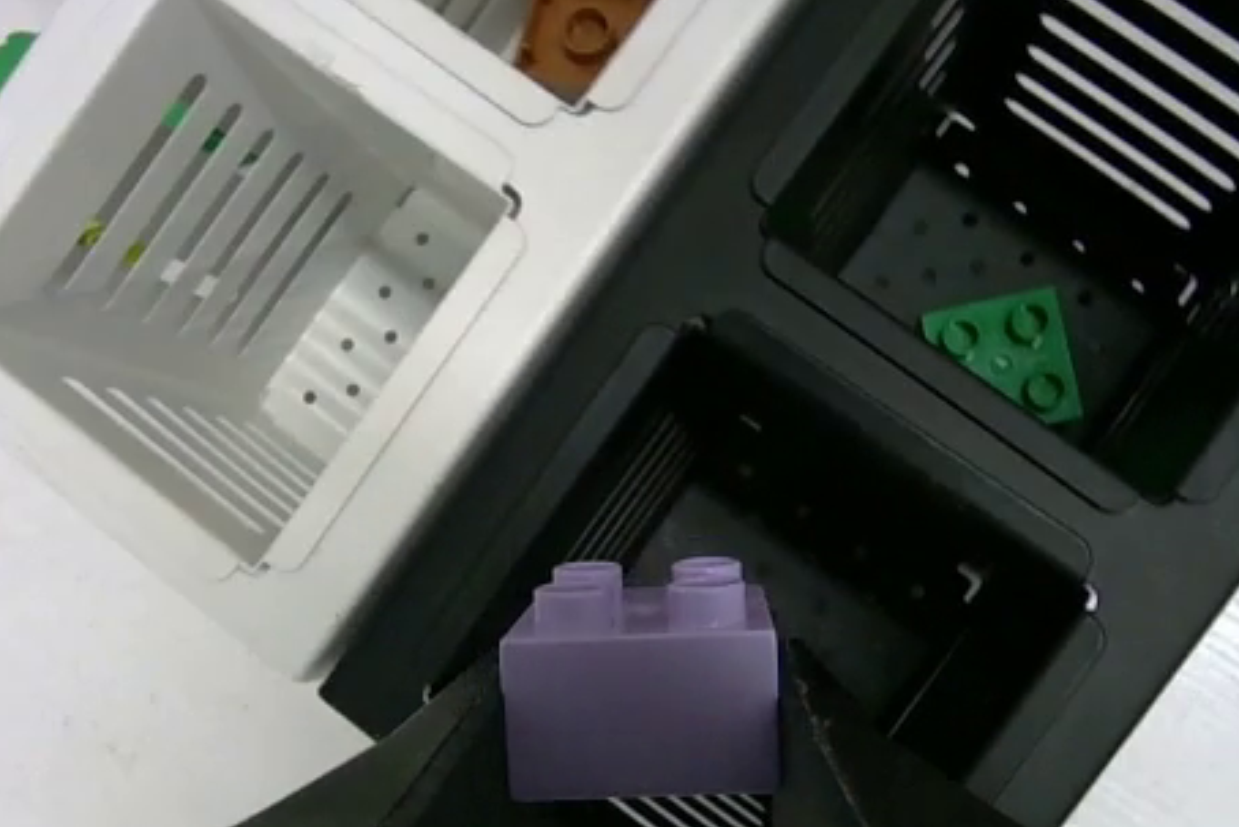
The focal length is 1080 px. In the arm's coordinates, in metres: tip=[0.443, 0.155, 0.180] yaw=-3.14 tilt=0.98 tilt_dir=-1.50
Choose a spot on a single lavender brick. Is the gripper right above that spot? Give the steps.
Single lavender brick: pixel (639, 678)
Going straight down, the gripper lands at: (652, 665)
Error right in the picture ≈ 0.002 m
Error up in the picture ≈ -0.001 m
Picture right, in the arm's axes = (cos(yaw), sin(yaw)) = (cos(-3.14), sin(-3.14)) = (-1.000, -0.002)
Picture up, in the arm's axes = (-sin(yaw), cos(yaw)) = (0.002, -1.000)
Move = error right * picture right + error up * picture up = 0.002 * (-1.000, -0.002) + (-0.001) * (0.002, -1.000) = (-0.002, 0.001) m
Goal = tip + move = (0.443, 0.155) + (-0.002, 0.001) = (0.441, 0.156) m
Distance to move = sqrt((-0.002)^2 + 0.001^2) = 0.002 m
Lined up (within 0.02 m)? 0.002 < 0.02, so yes
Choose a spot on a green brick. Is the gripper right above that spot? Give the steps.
Green brick: pixel (1013, 350)
Going straight down, the gripper lands at: (652, 665)
Error right in the picture ≈ 0.071 m
Error up in the picture ≈ 0.068 m
Picture right, in the arm's axes = (cos(yaw), sin(yaw)) = (cos(-3.14), sin(-3.14)) = (-1.000, -0.002)
Picture up, in the arm's axes = (-sin(yaw), cos(yaw)) = (0.002, -1.000)
Move = error right * picture right + error up * picture up = 0.071 * (-1.000, -0.002) + 0.068 * (0.002, -1.000) = (-0.071, -0.068) m
Goal = tip + move = (0.443, 0.155) + (-0.071, -0.068) = (0.372, 0.087) m
Distance to move = sqrt((-0.071)^2 + (-0.068)^2) = 0.098 m
Lined up (within 0.02 m)? 0.098 >= 0.02, so no
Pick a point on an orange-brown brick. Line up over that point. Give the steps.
Orange-brown brick: pixel (579, 17)
Going straight down, the gripper lands at: (652, 665)
Error right in the picture ≈ -0.032 m
Error up in the picture ≈ 0.159 m
Picture right, in the arm's axes = (cos(yaw), sin(yaw)) = (cos(-3.14), sin(-3.14)) = (-1.000, -0.002)
Picture up, in the arm's axes = (-sin(yaw), cos(yaw)) = (0.002, -1.000)
Move = error right * picture right + error up * picture up = -0.032 * (-1.000, -0.002) + 0.159 * (0.002, -1.000) = (0.032, -0.159) m
Goal = tip + move = (0.443, 0.155) + (0.032, -0.159) = (0.475, -0.004) m
Distance to move = sqrt(0.032^2 + (-0.159)^2) = 0.162 m
Lined up before moving (within 0.02 m)? 0.162 >= 0.02, so no
